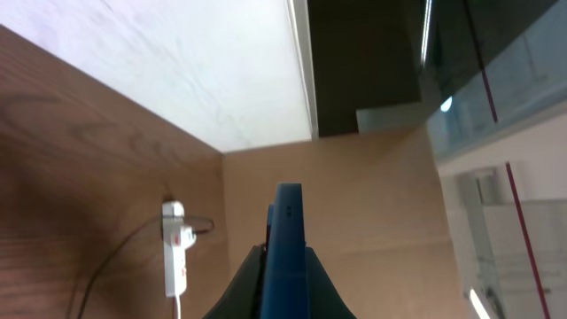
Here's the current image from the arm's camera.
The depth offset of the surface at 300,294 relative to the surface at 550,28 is -231.0 cm.
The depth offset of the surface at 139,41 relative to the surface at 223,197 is -67.5 cm.
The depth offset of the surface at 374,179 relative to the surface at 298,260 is 92.5 cm.
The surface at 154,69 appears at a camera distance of 48.6 cm.
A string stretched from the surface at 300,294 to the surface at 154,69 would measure 51.2 cm.
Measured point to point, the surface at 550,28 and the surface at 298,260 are 337.5 cm apart.
